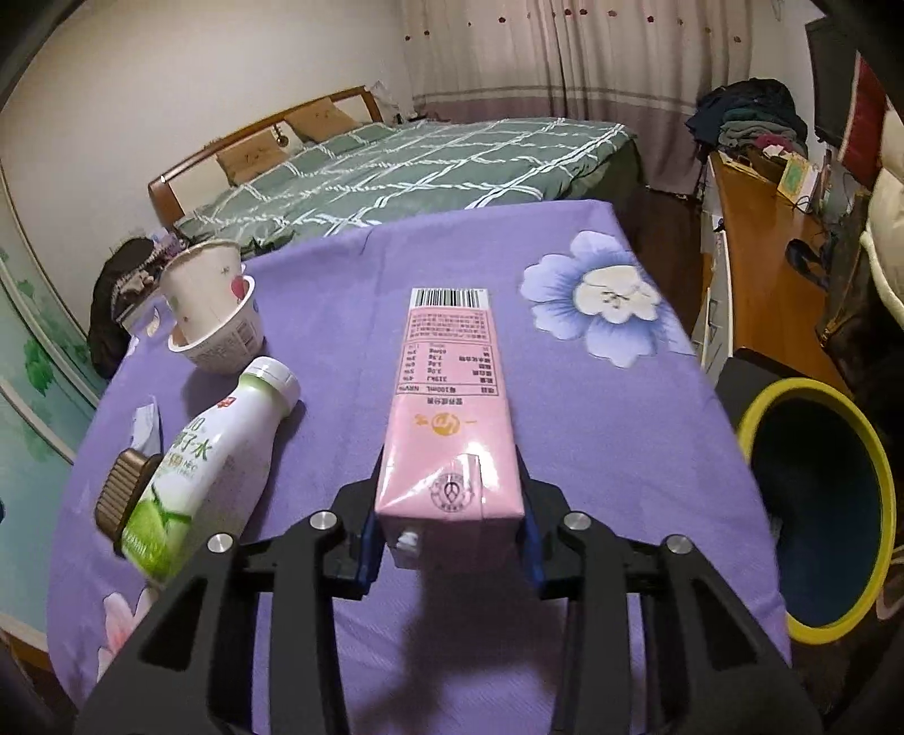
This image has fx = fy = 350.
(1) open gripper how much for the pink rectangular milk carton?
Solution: 3.7 centimeters
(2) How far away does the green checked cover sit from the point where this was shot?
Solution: 121.8 centimeters
